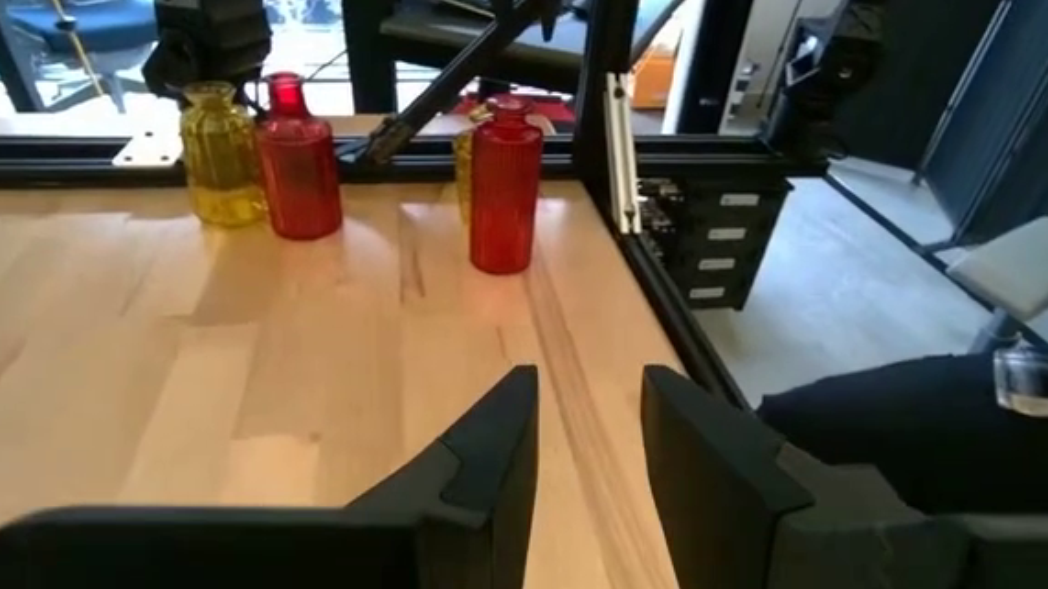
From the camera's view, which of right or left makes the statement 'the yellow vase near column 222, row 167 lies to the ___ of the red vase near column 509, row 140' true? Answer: left
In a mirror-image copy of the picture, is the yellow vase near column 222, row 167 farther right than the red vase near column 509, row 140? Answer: yes
